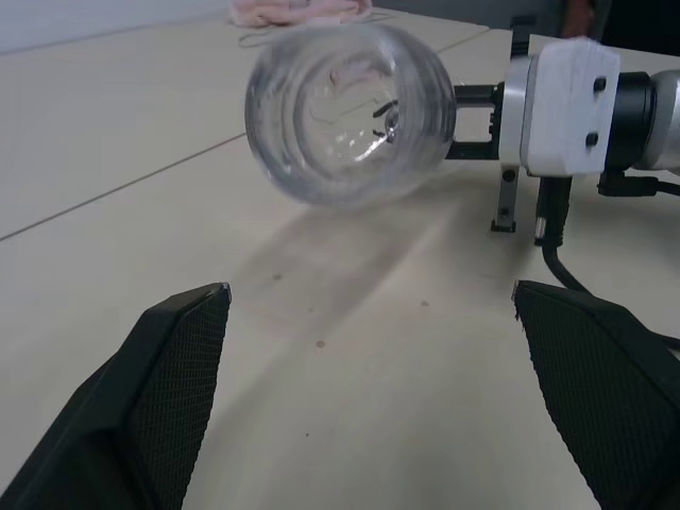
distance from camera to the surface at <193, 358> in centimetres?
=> The depth is 7.8 centimetres.
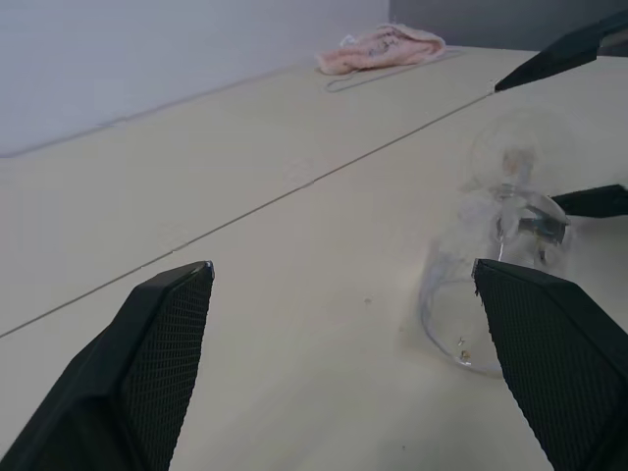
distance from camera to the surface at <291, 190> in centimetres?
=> The depth is 35.1 centimetres.
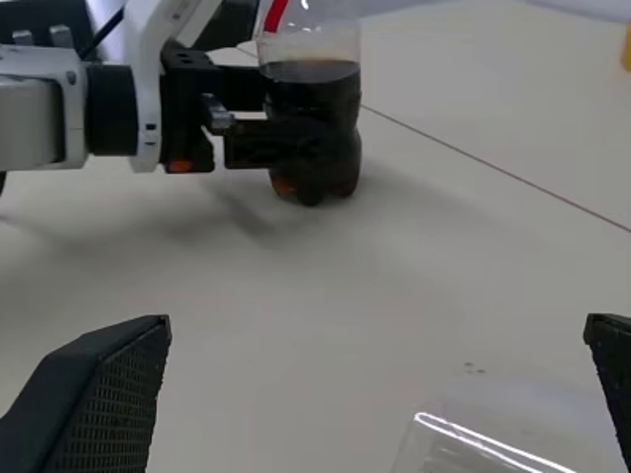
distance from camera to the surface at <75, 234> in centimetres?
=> The depth is 39.4 centimetres.
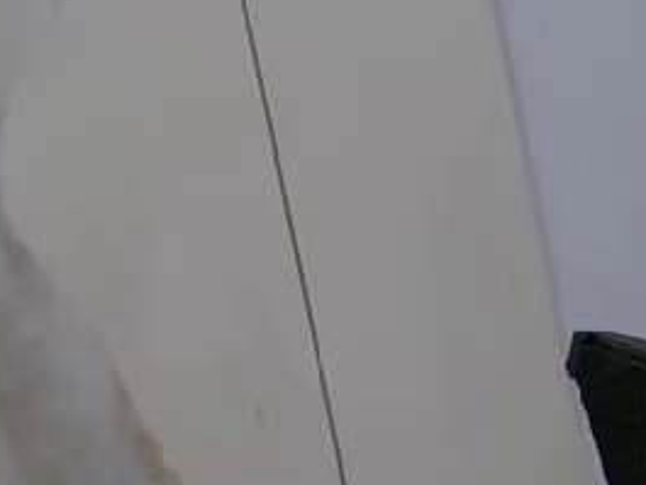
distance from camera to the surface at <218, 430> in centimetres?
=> The depth is 24.1 centimetres.
